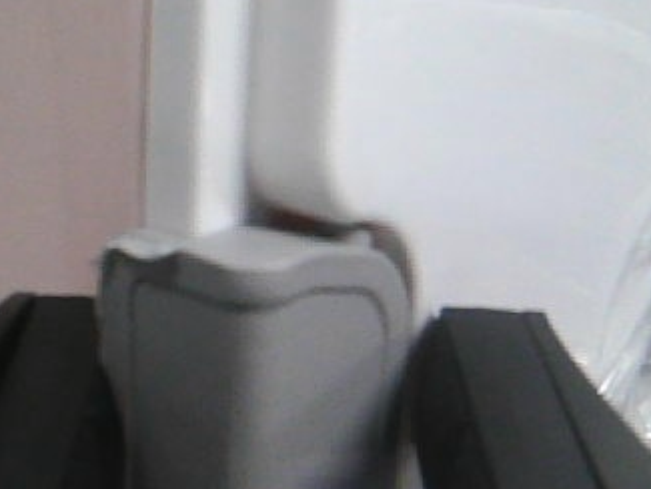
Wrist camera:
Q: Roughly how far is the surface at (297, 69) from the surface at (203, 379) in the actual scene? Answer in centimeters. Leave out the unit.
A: 3.1
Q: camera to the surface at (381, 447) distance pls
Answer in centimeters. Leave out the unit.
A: 11.1
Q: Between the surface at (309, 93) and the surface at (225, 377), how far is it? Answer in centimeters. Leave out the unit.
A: 2.8
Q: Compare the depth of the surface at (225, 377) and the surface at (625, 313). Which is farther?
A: surface at (625, 313)
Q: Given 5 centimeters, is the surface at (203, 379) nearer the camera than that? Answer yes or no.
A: No.
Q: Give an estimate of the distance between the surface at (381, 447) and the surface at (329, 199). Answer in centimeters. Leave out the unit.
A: 2.9
